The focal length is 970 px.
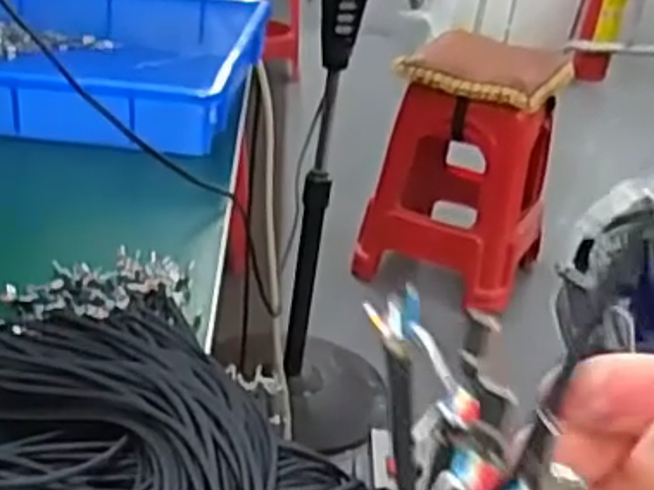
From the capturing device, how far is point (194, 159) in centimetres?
102.4

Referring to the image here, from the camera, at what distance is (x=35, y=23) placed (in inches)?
53.41

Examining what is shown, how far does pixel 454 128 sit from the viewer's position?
2357 mm

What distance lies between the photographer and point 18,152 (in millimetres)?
1110

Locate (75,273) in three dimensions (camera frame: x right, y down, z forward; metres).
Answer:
(-0.208, 0.023, 0.773)

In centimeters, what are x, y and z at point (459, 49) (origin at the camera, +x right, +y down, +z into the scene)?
(28.4, -44.0, 238.9)

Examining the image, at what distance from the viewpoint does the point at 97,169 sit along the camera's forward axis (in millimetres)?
1119

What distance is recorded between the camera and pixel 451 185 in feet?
9.121

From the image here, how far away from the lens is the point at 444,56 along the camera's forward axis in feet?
7.803

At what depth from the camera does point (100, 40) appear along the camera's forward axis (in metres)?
1.352

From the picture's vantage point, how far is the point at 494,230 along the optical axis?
2.445 meters

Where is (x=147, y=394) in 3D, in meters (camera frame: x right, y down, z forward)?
(-0.094, 0.077, 0.487)
